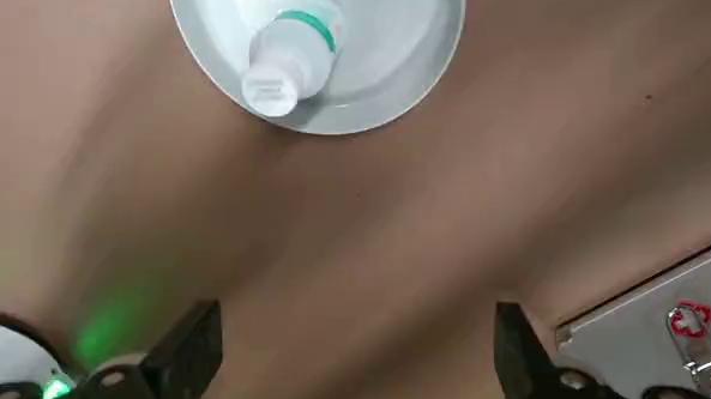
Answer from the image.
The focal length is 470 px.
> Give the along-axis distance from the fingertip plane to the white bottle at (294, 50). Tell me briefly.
9.1 cm.
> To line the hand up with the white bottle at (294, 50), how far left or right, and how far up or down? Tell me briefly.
Roughly 4.0 cm to the left and 9.4 cm up.
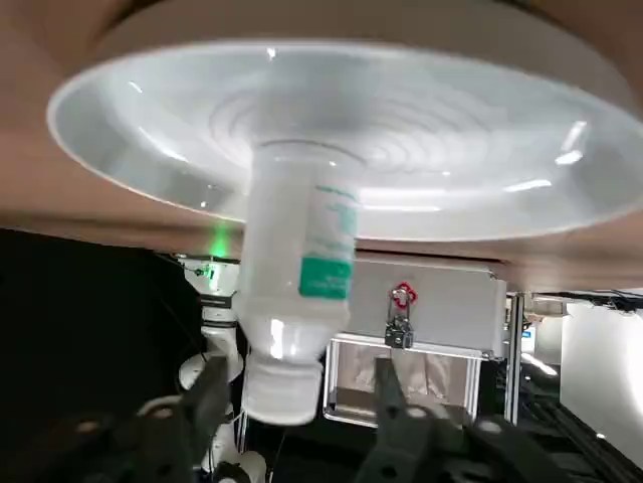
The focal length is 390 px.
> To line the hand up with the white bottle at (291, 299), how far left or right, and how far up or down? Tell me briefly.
Roughly 0.3 cm to the left and 3.4 cm up.
